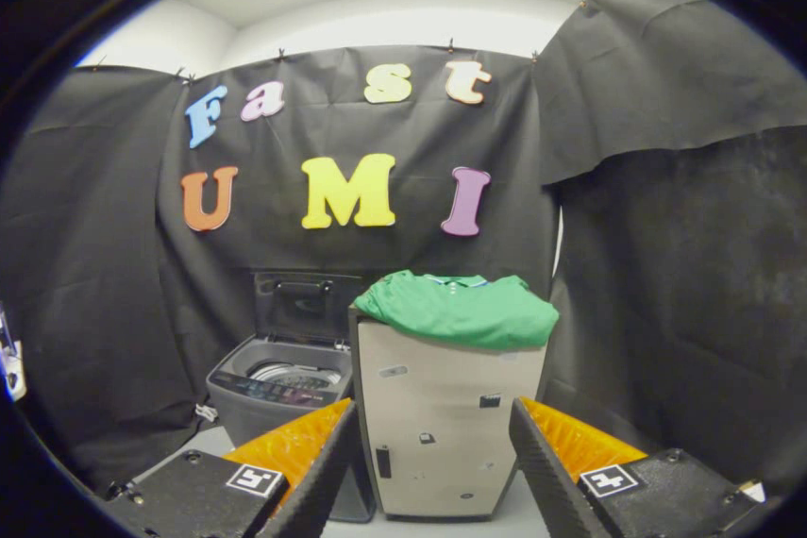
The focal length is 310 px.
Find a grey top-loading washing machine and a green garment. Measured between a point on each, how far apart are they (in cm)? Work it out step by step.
Grey top-loading washing machine: pixel (282, 377), depth ≈ 71.1 cm
Green garment: pixel (462, 311), depth ≈ 53.1 cm
Offset across the image ≈ 52.4 cm
Depth offset = 71.1 - 53.1 = 18.0 cm
Straight-line distance = √(offset across the image² + depth offset²) = √(52.4² + 18.0²) = 55.4 cm
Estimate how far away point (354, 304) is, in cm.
52.6
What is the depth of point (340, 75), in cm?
89.6
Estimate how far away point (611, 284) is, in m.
0.77
